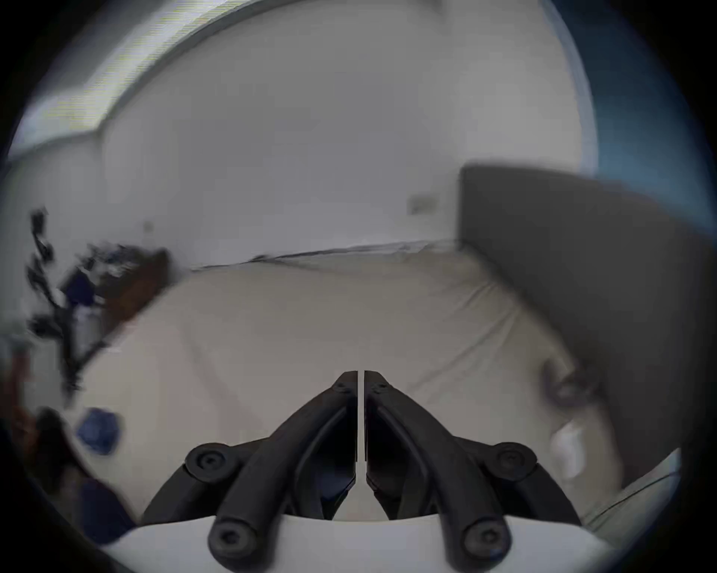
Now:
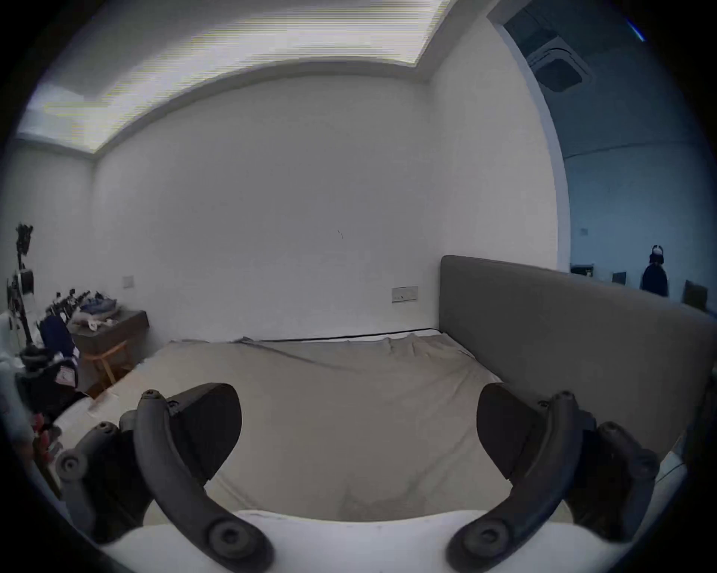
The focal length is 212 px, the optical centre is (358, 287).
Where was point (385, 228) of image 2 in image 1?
[398, 136]
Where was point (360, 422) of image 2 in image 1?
[361, 321]
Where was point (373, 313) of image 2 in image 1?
[389, 225]
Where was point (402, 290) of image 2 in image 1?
[419, 199]
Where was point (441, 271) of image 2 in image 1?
[461, 182]
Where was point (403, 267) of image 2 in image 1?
[419, 176]
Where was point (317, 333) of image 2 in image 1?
[332, 246]
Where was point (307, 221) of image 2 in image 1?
[315, 134]
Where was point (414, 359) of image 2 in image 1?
[428, 268]
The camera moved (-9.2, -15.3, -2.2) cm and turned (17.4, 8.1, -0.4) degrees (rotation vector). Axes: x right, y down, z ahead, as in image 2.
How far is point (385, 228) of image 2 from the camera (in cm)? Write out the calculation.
In image 1: (398, 136)
Lens distortion: too large to triangulate
Estimated depth ≈ 123.4 cm
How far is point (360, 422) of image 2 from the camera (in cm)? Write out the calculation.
In image 1: (361, 321)
Lens distortion: too large to triangulate
Estimated depth ≈ 62.8 cm
